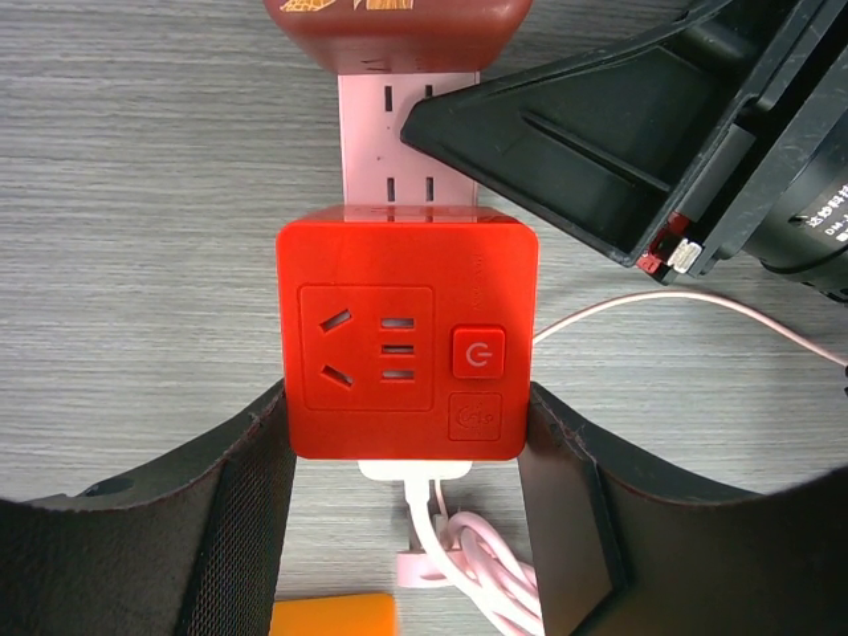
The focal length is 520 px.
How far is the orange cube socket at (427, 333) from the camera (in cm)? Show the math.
True size: about 5.7 cm
Endpoints: (282, 333), (531, 333)
Size in pixels = 531 - 282 = 249 px
Distance from the camera = focal length * true size / size in pixels = 520 * 5.7 / 249 = 11.9 cm
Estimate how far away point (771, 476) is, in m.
0.29
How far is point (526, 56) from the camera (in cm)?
19.6
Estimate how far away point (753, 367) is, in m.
0.26
